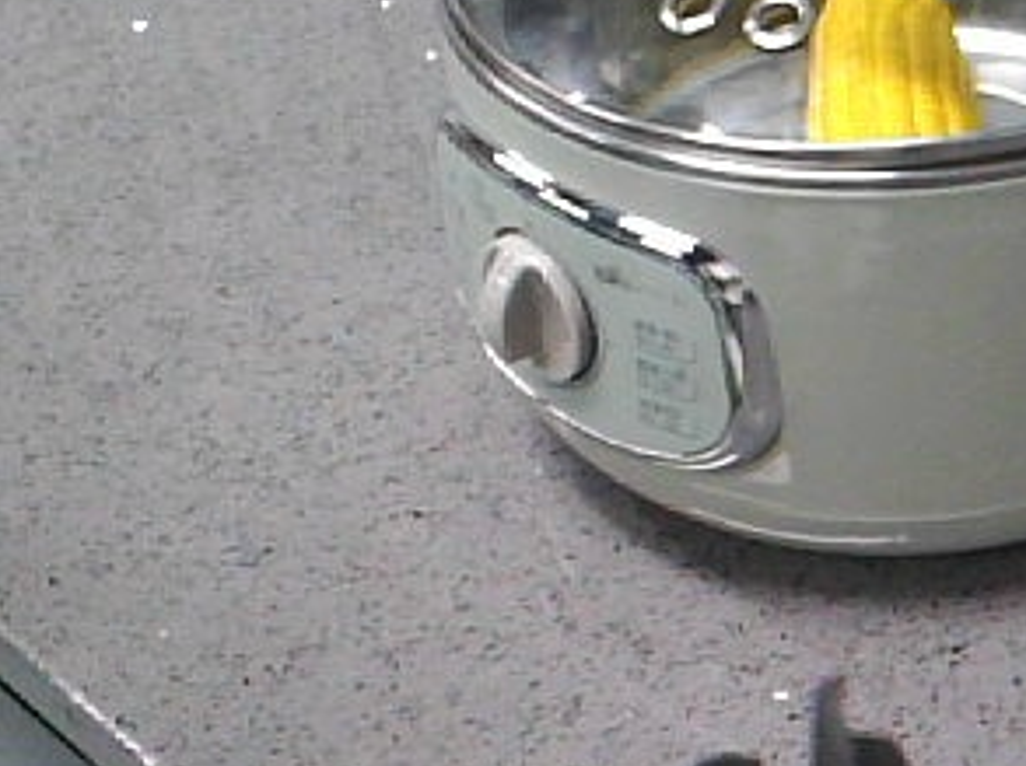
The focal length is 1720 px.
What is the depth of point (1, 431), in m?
0.534
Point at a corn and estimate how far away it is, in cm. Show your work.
Location: (894, 75)
Endpoints: (814, 47), (953, 41)
Span in pixels = √((953 - 814)² + (47 - 41)²) = 139 px
Physical span ≈ 4.1 cm
Distance from the camera = focal length × physical span / span in pixels = 1720 × 4.1 / 139 = 50.7 cm
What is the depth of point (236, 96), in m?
0.673
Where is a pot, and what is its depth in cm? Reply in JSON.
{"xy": [971, 337], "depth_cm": 38.8}
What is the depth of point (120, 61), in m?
0.698
